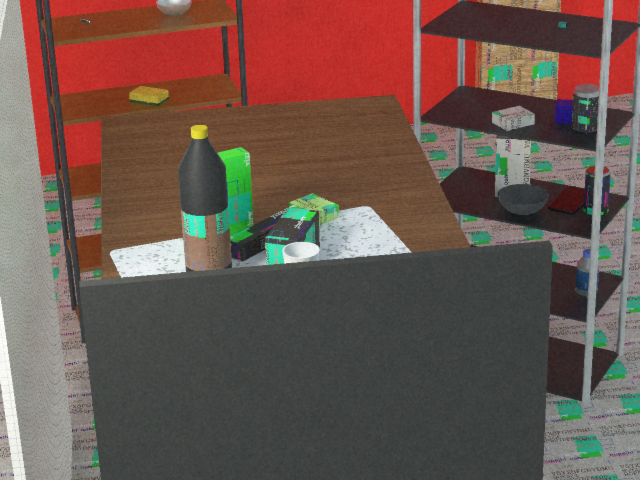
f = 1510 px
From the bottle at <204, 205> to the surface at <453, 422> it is 0.62 meters.
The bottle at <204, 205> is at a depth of 2.76 meters.
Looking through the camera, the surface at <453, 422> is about 2.51 meters away.
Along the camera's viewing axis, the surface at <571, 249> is 4.95 meters out.
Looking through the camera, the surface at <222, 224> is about 2.79 meters away.
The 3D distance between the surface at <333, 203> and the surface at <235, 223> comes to 0.22 meters.
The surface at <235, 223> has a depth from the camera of 3.01 meters.
